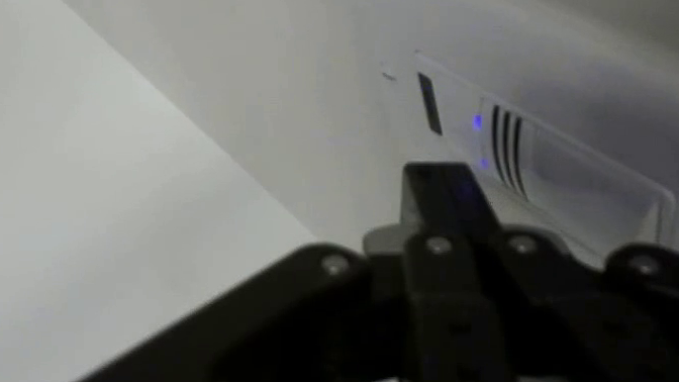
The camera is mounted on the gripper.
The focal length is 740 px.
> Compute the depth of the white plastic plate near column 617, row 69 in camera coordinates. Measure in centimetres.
approx. 12.6 cm
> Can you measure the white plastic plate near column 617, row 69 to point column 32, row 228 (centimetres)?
approx. 36.0 cm
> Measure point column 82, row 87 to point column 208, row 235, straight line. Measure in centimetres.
approx. 16.6 cm
